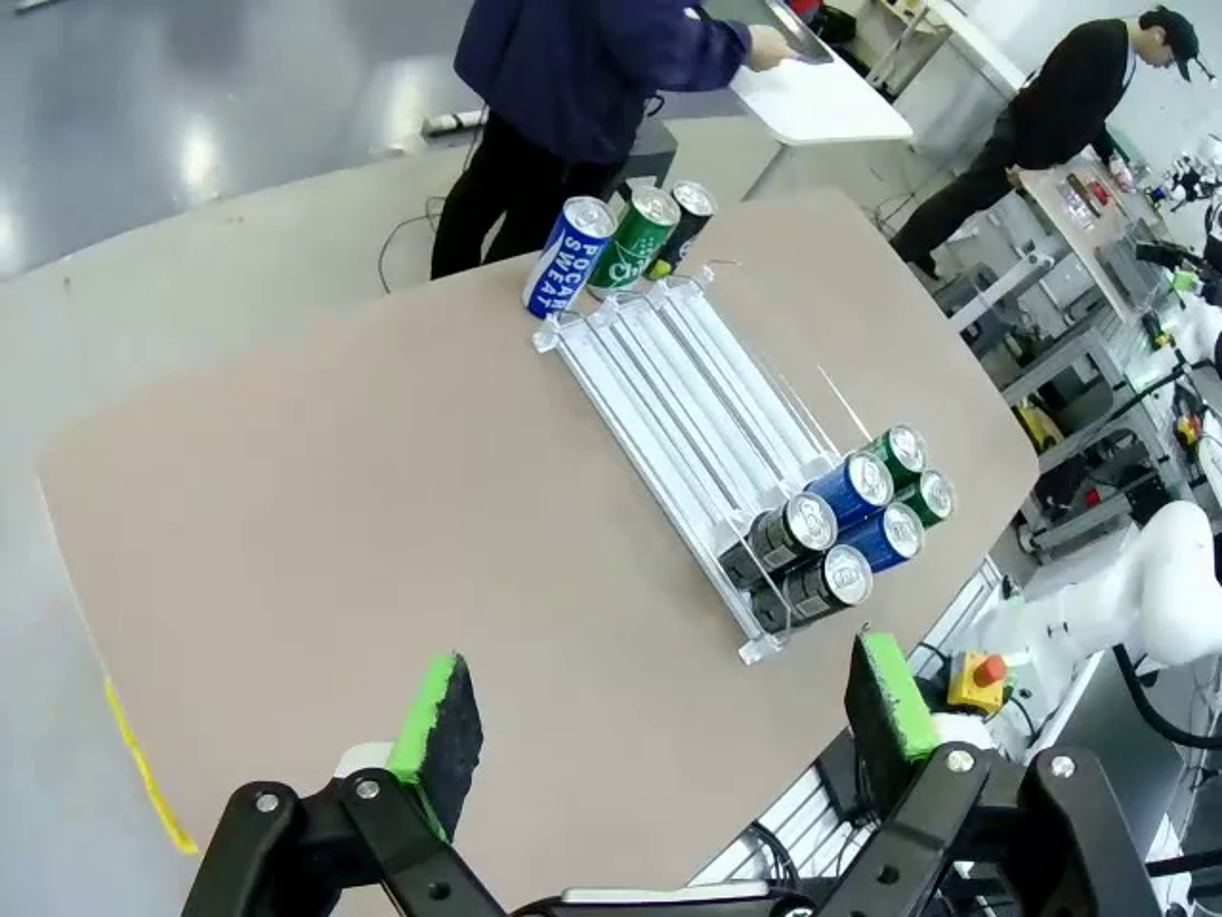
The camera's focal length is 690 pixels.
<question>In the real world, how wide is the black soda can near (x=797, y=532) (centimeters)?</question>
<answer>Roughly 4.9 cm.</answer>
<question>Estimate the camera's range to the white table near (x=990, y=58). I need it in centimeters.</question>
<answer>Estimated at 287.3 cm.</answer>
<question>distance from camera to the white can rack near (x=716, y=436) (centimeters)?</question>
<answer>Approximately 71.1 cm.</answer>
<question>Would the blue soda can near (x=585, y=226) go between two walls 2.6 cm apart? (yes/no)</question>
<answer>No.</answer>
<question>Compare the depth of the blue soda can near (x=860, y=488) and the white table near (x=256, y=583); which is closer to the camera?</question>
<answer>That would be the white table.</answer>
